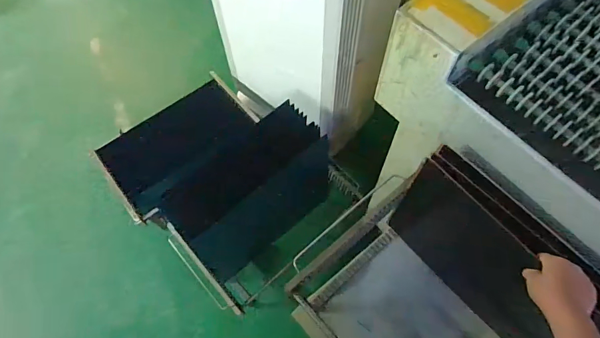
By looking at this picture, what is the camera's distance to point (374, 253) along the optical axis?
1043 millimetres

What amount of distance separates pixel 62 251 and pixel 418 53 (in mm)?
1704

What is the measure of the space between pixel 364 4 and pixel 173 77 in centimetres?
120.5

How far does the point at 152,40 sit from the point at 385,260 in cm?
177.9

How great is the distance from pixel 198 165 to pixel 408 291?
969mm

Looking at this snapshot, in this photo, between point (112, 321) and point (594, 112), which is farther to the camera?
point (112, 321)

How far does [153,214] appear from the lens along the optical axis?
1.58 m

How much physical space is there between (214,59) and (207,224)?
0.85 metres

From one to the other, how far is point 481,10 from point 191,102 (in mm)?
1215

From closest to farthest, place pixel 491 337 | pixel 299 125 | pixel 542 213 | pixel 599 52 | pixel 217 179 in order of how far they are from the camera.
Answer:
pixel 542 213
pixel 599 52
pixel 491 337
pixel 299 125
pixel 217 179

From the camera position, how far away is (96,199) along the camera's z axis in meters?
1.79

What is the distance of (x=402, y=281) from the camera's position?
1.01 metres

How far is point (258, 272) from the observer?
1.50 meters

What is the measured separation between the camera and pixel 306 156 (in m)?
1.42

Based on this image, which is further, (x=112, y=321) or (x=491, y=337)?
(x=112, y=321)

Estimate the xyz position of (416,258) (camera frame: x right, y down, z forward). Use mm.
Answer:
(310, 237, 1024)

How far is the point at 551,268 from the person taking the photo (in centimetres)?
59.1

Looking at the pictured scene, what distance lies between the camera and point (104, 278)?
1.62m

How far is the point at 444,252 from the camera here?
1044mm

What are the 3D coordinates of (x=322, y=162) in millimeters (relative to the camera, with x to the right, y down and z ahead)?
(84, -23, 1413)

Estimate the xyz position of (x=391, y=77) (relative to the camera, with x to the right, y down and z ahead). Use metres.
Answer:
(0.199, -0.199, 0.838)

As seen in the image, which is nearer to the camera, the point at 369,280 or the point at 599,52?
the point at 599,52

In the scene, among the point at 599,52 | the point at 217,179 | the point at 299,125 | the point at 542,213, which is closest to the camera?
the point at 542,213
